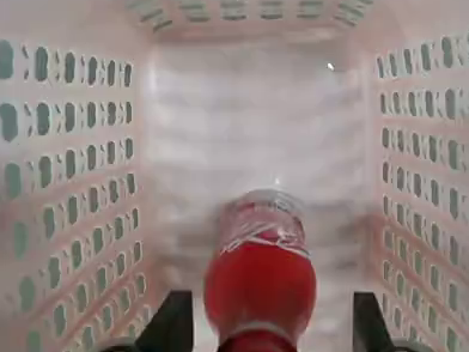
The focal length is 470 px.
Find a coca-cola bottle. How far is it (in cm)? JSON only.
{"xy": [259, 299], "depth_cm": 17.9}
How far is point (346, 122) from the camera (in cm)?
30.7
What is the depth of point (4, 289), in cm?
16.2
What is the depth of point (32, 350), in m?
0.177
